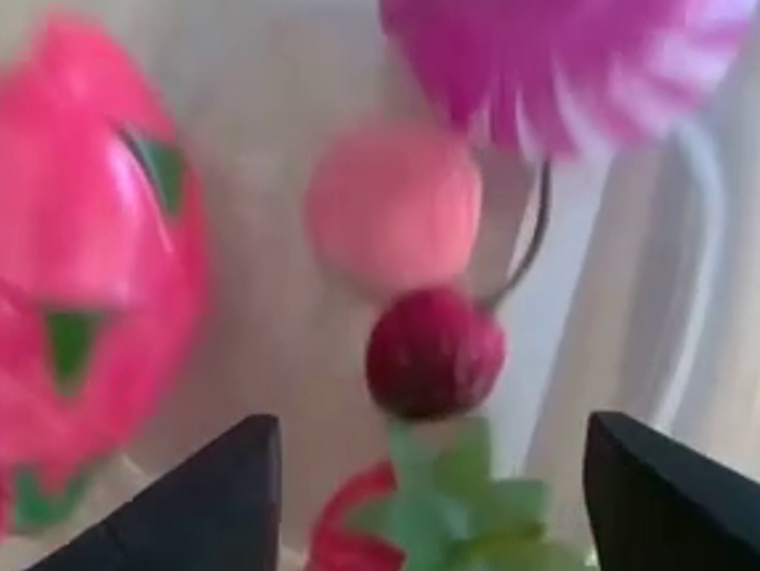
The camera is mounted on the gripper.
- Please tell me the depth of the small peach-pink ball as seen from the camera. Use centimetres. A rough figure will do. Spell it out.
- Fifteen centimetres
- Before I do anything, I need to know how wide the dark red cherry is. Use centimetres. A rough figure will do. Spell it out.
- Two centimetres
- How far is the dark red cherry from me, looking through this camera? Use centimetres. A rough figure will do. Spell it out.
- Fourteen centimetres
